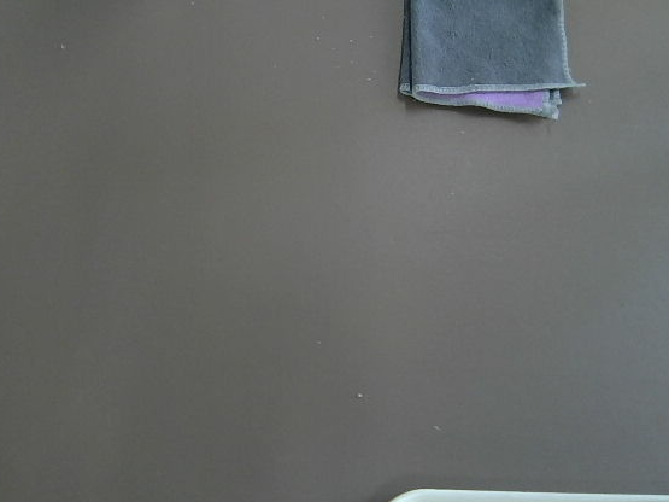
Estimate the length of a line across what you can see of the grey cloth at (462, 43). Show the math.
Real size ≈ 13.0 cm
Edges: (402, 41), (566, 48)
Apparent size = sqrt((566 - 402)^2 + (48 - 41)^2) = 164 px
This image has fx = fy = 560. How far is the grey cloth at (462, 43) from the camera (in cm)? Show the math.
Depth = focal length * real size / apparent size = 560 * 13.0 / 164 = 44.4 cm
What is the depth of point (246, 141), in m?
0.422
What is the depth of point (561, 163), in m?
0.413
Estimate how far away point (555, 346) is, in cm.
36.7
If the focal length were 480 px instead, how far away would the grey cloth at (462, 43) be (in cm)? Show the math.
Depth = focal length * real size / apparent size = 480 * 13.0 / 164 = 38.0 cm
